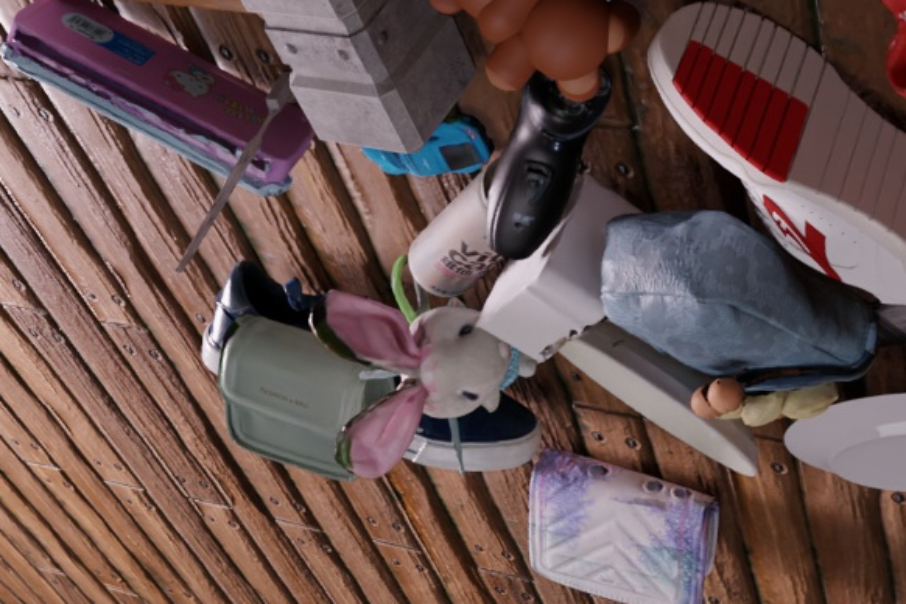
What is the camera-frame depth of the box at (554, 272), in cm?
95.4
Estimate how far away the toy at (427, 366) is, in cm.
101.6
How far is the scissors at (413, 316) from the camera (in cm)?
107.9
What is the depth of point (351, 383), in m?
1.09
